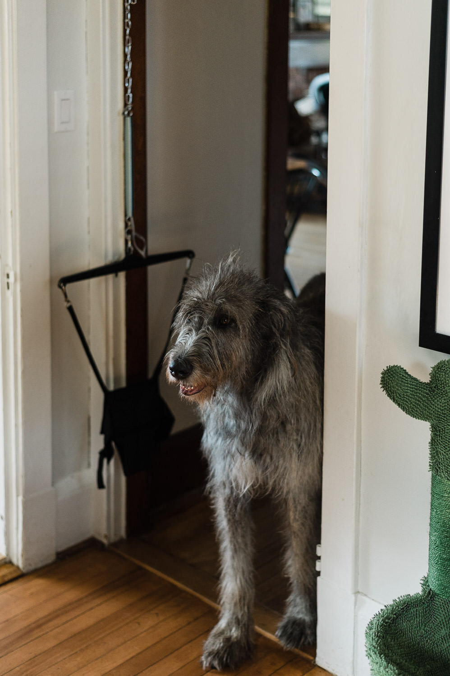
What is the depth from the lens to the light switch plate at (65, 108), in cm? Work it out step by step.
Edge pixels: (64, 90), (64, 131)
Real span across the view ≈ 12.4 cm
Apparent span = 131 - 90 = 41 px
Focal length ≈ 1370 px
Depth = focal length · real span / apparent span = 1370 · 12.4 / 41 = 414.3 cm
